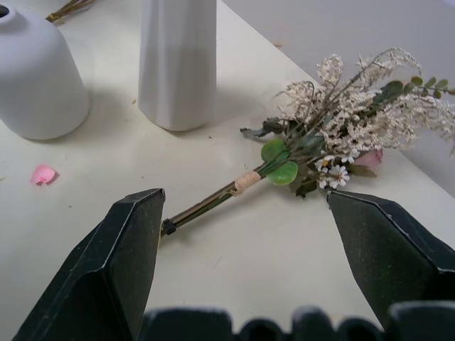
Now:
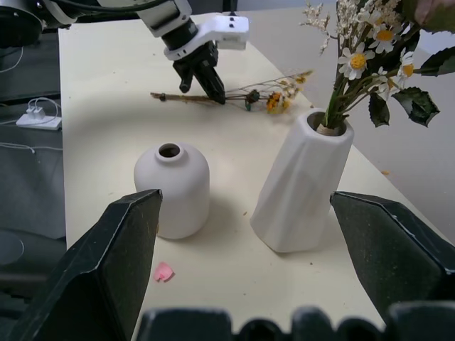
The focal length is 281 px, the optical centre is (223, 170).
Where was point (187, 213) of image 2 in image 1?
[50, 100]
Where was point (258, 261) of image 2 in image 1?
[154, 145]
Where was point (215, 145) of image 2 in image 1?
[88, 36]
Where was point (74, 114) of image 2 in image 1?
out of view
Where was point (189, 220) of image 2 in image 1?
[57, 110]
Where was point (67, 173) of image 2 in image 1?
out of view
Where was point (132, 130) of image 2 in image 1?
out of view
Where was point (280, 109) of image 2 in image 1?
out of view
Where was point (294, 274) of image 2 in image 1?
[193, 150]
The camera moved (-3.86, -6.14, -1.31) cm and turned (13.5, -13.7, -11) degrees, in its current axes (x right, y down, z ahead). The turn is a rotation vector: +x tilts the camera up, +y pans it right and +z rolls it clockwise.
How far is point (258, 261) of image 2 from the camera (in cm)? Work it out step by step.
In image 1: (154, 145)
Lens distortion: small
Corrected for the turn = (154, 145) rotated by (-13.5, 13.7, 11) degrees = (222, 205)
Shift in y = 205 - 261 = -56 px
Pixels from centre = 205 - 170 = 35 px
Depth = (focal length · move down - pixels from centre · move ahead) / shift = (281 · (-6.14) - 35 · (-1.31)) / (-56) = (-1725.34 - (-45.85)) / (-56) = -1679.49 / (-56) = 30.0 cm
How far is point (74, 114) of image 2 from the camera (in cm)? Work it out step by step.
In image 1: out of view, so can't triangulate
Depth by eye ≈ 42.7 cm
